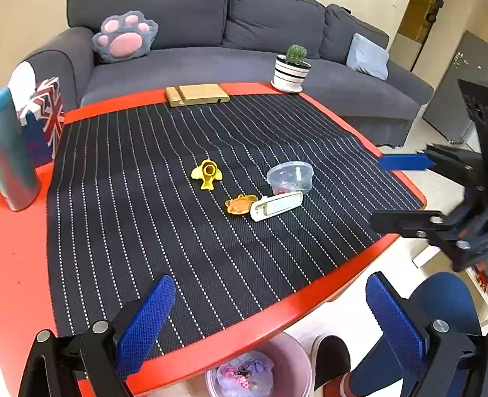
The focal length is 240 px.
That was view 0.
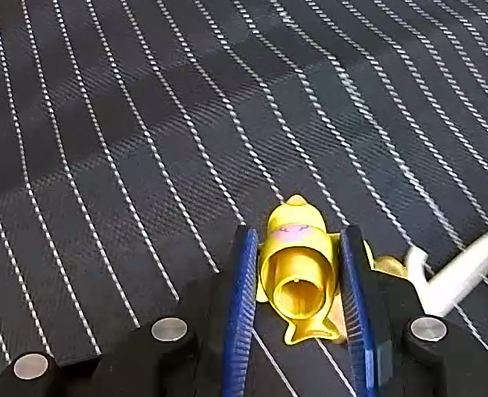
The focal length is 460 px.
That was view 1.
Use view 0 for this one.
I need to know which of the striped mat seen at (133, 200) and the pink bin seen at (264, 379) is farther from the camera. The farther one is the pink bin.
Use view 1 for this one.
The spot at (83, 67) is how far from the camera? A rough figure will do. Its depth is about 9 in.
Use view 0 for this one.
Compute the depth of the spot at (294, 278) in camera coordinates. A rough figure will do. I'd estimate 9 in.
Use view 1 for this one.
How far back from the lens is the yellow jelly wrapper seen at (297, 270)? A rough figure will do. It's roughly 5 in from the lens.
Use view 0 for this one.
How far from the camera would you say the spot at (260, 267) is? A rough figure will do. 9 in, roughly.
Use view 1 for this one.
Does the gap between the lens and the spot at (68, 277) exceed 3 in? Yes
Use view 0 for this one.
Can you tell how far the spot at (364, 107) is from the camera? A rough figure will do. Close to 43 in.
